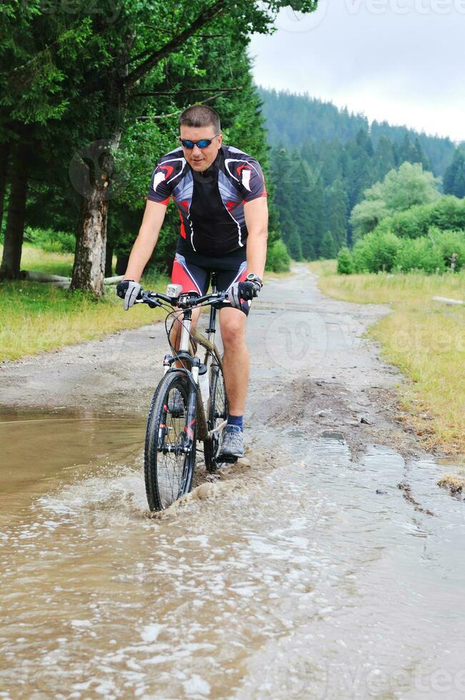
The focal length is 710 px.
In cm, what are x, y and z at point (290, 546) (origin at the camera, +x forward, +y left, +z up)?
(339, -28, -94)

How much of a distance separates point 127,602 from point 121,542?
0.62 meters

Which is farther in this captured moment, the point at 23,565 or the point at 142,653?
the point at 23,565

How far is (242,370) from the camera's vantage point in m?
4.82

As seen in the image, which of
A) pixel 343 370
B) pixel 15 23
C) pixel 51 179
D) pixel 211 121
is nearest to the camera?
pixel 211 121

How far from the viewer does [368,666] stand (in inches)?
92.2

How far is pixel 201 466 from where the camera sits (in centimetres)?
493

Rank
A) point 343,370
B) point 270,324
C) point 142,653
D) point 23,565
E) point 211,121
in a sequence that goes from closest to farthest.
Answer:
point 142,653 → point 23,565 → point 211,121 → point 343,370 → point 270,324

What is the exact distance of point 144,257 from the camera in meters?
4.34

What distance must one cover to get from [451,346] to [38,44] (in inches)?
377

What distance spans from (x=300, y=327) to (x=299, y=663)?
42.0ft

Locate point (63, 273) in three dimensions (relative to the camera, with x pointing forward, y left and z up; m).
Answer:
(31.09, 7.41, 3.33)

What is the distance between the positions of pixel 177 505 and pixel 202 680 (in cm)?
164

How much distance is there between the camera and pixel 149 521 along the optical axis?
3.59m

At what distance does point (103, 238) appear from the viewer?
1700cm

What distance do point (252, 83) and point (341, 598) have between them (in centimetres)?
4186

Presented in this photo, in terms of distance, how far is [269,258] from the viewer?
240 ft

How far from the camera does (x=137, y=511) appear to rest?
376 cm

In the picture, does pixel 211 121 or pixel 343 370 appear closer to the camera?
pixel 211 121

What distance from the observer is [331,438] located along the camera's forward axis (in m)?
5.88

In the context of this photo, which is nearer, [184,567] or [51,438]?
[184,567]

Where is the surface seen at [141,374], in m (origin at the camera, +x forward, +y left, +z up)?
(8.38, 1.08, -0.29)

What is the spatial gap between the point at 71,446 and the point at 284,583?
2604 millimetres
